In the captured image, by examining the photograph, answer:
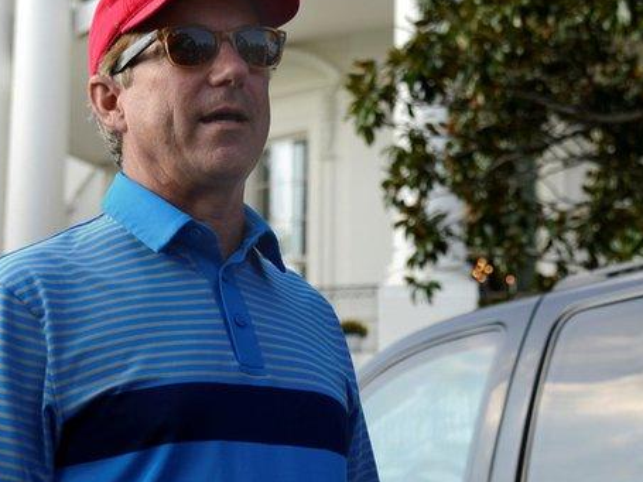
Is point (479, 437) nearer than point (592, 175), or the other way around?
point (479, 437)

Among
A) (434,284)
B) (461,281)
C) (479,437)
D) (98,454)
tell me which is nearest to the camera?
(98,454)

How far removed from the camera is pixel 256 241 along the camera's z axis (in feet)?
8.22

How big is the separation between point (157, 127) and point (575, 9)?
27.5 feet

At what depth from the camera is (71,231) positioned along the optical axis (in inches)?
94.1

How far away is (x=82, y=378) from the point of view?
219 centimetres

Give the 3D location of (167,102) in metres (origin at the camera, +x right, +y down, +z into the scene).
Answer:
(-0.20, -0.18, 2.38)

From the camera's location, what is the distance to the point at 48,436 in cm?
218

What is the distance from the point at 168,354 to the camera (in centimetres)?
221

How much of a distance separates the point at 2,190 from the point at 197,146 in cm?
2338

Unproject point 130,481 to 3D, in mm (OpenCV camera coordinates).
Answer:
(-231, 292, 2187)

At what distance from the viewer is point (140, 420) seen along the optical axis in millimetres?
2187

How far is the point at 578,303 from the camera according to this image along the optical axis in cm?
460

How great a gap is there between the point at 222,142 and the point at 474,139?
8.65 meters

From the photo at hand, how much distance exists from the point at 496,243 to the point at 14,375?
29.2 ft

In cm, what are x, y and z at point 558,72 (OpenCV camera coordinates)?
(143, -102, 1110)

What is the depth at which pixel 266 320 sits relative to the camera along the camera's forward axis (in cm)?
238

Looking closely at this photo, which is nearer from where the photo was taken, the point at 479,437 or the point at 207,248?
the point at 207,248

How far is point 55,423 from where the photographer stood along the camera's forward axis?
7.18 feet

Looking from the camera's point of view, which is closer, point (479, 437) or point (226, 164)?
point (226, 164)

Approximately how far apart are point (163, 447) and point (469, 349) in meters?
2.84

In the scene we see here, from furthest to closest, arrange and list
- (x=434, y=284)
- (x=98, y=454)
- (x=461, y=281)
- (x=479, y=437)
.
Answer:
1. (x=461, y=281)
2. (x=434, y=284)
3. (x=479, y=437)
4. (x=98, y=454)

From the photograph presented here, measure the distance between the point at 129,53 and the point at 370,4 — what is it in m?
20.8
